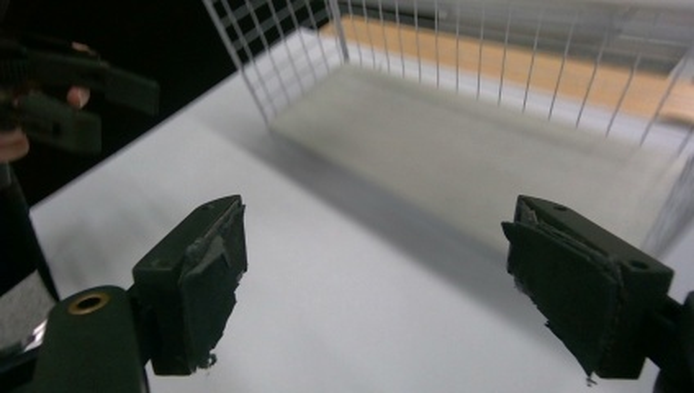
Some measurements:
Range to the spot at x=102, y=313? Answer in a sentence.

The spot at x=102, y=313 lies at roughly 0.058 meters from the camera.

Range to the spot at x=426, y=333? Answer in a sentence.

The spot at x=426, y=333 lies at roughly 0.262 meters from the camera.

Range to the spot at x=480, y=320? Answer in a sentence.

The spot at x=480, y=320 lies at roughly 0.260 meters from the camera.

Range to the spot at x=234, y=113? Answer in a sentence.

The spot at x=234, y=113 lies at roughly 0.504 meters from the camera.

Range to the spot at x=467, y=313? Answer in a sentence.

The spot at x=467, y=313 lies at roughly 0.265 meters from the camera.

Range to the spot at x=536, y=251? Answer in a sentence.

The spot at x=536, y=251 lies at roughly 0.083 meters from the camera.

